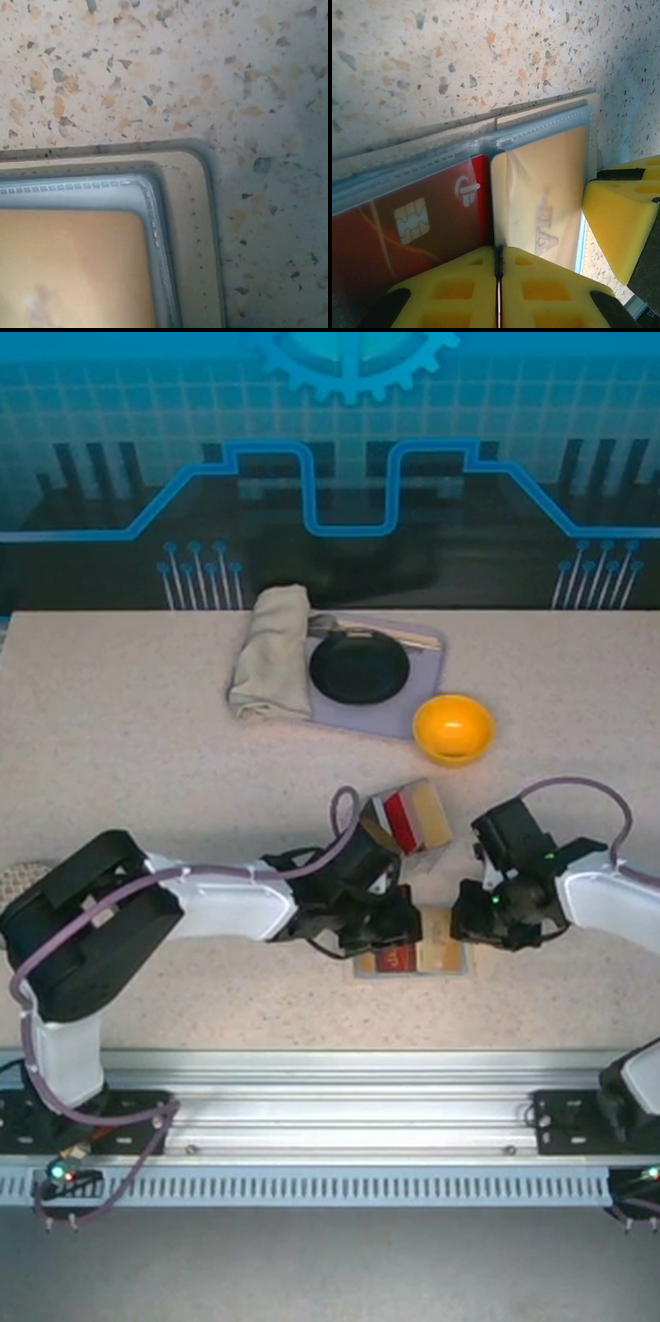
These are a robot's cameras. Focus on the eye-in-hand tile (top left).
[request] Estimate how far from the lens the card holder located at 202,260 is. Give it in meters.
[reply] Seen from the camera, the card holder located at 202,260 lies at a depth of 0.087 m.
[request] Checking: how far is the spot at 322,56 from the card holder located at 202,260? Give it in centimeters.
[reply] The spot at 322,56 and the card holder located at 202,260 are 4.5 cm apart.
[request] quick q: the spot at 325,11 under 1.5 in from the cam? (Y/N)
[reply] N
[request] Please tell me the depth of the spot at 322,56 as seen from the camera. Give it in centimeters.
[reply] The spot at 322,56 lies at roughly 7.0 cm from the camera.
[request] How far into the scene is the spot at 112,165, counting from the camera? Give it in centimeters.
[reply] The distance between the lens and the spot at 112,165 is 9.1 cm.
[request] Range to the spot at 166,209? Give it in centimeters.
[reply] The distance from the camera to the spot at 166,209 is 8.8 cm.
